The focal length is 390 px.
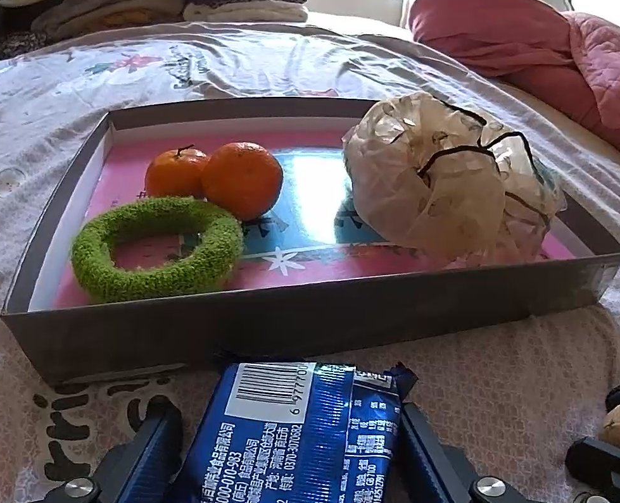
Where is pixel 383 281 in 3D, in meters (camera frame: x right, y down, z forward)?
(0.024, 0.010, 0.129)

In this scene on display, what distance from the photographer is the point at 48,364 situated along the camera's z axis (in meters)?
0.112

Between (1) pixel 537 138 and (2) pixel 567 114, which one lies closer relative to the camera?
(1) pixel 537 138

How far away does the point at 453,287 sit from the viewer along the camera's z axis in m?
0.140

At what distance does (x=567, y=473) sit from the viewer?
0.342ft

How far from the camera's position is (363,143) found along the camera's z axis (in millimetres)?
184

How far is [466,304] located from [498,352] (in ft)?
0.085

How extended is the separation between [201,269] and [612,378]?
19.5cm

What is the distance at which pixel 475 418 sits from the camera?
121mm

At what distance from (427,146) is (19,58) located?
0.954 meters

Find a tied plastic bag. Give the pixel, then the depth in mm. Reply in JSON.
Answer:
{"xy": [448, 184], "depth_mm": 153}

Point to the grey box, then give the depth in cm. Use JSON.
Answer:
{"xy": [296, 326], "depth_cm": 13.0}

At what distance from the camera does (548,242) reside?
0.221 metres

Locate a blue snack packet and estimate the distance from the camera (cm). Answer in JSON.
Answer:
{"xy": [296, 462], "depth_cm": 8.4}

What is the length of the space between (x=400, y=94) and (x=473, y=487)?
0.476m

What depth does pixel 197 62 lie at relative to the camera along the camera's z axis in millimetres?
488

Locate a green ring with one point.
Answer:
(157,247)

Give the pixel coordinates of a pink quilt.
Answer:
(613,83)

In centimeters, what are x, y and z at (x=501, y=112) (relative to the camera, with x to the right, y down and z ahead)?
(27.6, -20.9, 49.4)

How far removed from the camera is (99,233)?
0.153 meters

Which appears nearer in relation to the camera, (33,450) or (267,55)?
(33,450)

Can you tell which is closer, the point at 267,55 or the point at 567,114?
the point at 267,55
